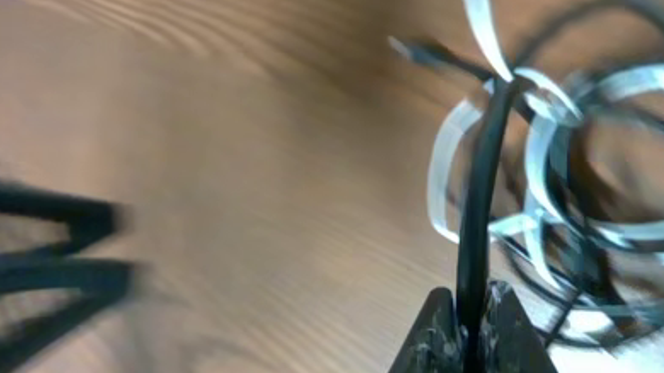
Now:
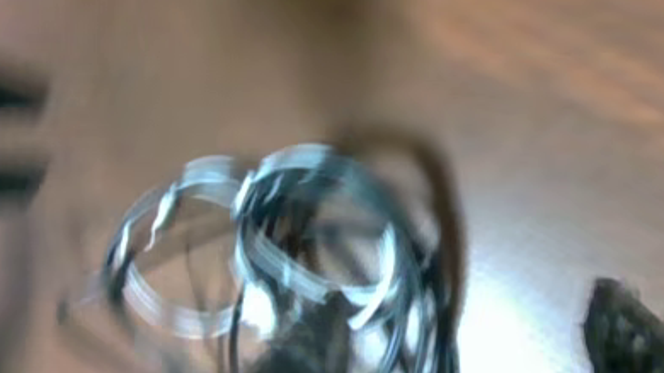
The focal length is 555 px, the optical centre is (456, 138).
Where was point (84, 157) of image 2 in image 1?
[189, 276]
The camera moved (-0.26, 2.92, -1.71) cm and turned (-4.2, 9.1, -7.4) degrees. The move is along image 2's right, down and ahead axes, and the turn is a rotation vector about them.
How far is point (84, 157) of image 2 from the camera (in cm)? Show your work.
Same point in image 1: (189, 276)
Lens distortion: small
Without the rotation = (189, 276) rotated by (4.2, -9.1, 7.4) degrees = (60, 201)
Shift in y = 201 - 157 = 44 px
Pixels from centre = 201 - 138 = 63 px
Depth = (focal length * move down - pixels from centre * move ahead) / shift = (555 * 2.92 - 63 * (-1.71)) / 44 = (1620.6 - (-107.73)) / 44 = 1728.33 / 44 = 39.3 cm
